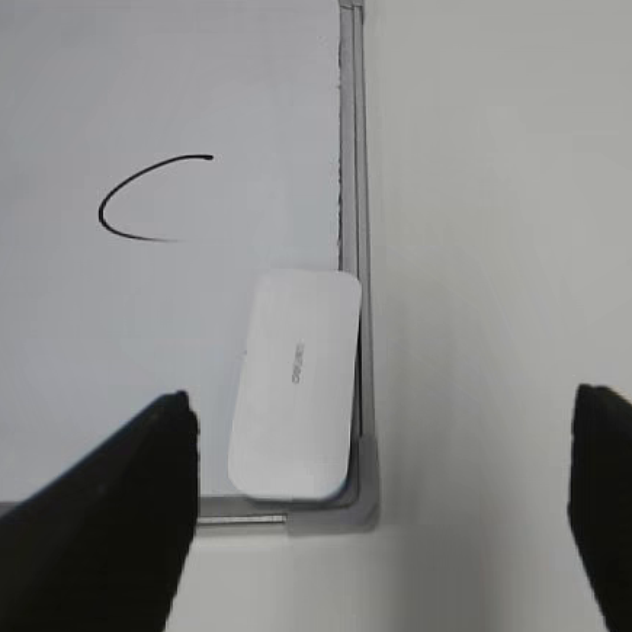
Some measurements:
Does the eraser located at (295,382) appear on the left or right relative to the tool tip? My answer: left.
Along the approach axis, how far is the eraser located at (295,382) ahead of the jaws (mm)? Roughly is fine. About 222 mm.
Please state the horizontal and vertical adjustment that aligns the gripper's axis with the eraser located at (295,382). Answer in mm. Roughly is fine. You'd move 42 mm to the left and 127 mm down.
